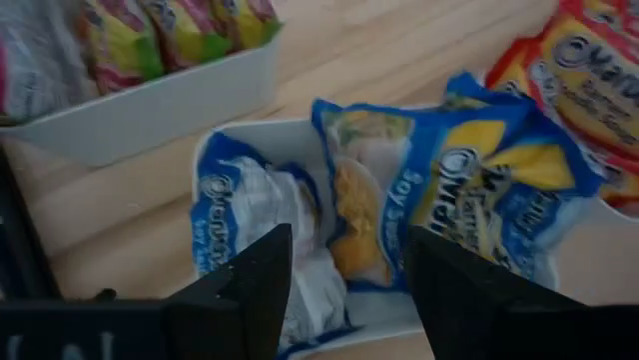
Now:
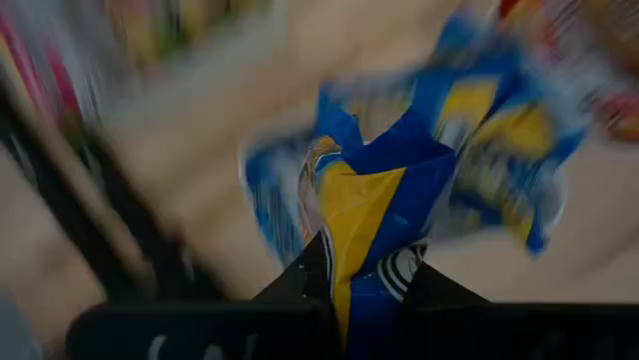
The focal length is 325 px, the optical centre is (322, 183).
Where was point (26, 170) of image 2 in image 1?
out of view
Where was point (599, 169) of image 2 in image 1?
[586, 250]
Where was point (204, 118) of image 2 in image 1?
[167, 141]
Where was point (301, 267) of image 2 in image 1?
on the gripper
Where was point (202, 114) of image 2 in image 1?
[166, 137]
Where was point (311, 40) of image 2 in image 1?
[303, 85]
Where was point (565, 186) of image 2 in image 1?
[557, 265]
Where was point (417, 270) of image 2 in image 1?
on the gripper
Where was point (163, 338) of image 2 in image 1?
on the gripper
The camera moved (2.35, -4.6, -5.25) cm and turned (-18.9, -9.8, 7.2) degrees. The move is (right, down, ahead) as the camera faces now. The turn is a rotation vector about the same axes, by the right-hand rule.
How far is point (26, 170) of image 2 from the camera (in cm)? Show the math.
In image 1: out of view, so can't triangulate
Depth by eye ≈ 31.3 cm
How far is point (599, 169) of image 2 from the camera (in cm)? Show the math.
In image 1: (586, 250)
Lens distortion: small
Corrected for the turn = (586, 250) rotated by (18.9, 9.8, -7.2) degrees = (696, 100)
Disparity in x = 696 − 599 = 97 px
Pixels from centre = 696 − 322 = 374 px
Depth = (focal length × move right − pixels from centre × move ahead) / disparity = (325 × 2.35 − 374 × (-5.25)) / 97 = (763.75 − (-1963.5)) / 97 = 2727.25 / 97 = 28.1 cm
